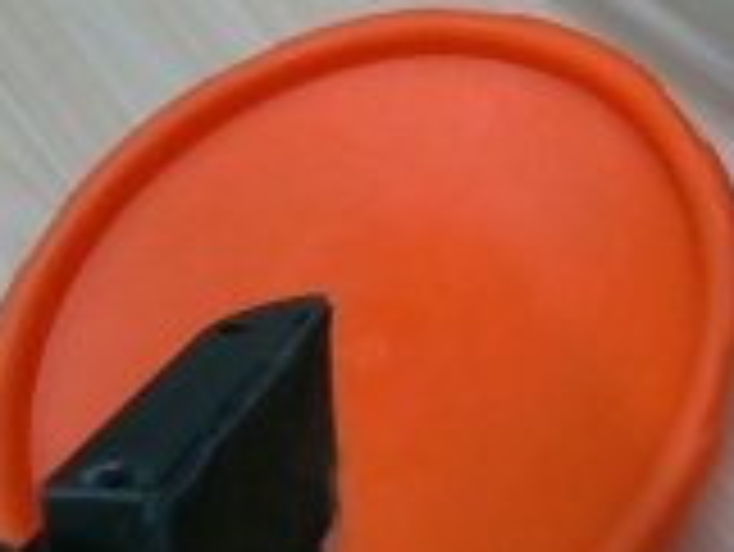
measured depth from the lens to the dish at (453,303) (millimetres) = 199
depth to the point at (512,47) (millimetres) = 209
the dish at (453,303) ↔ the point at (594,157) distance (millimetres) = 41
